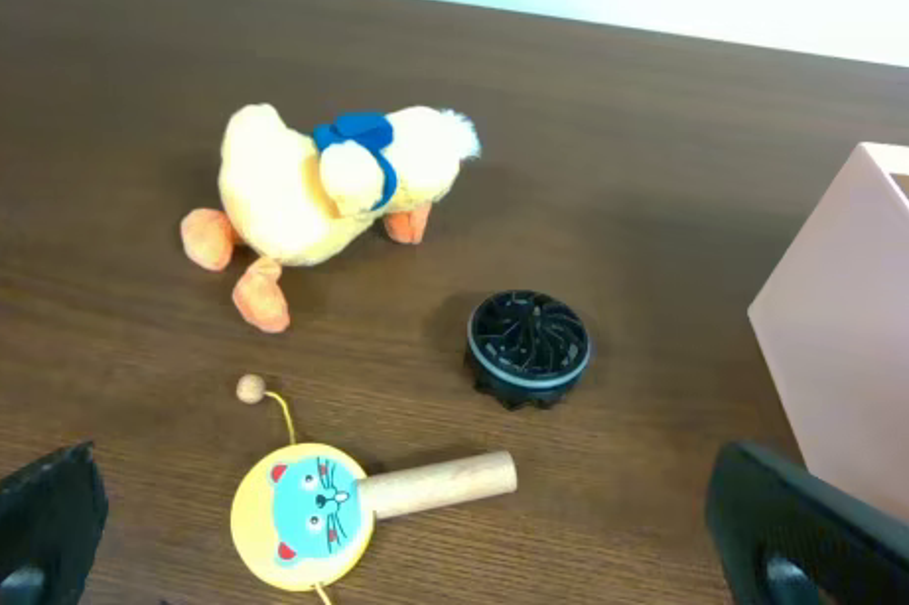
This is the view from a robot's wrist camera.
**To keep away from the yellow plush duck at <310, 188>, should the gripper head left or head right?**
right

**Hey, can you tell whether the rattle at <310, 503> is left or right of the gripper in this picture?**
left

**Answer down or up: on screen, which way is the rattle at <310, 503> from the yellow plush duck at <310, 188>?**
down

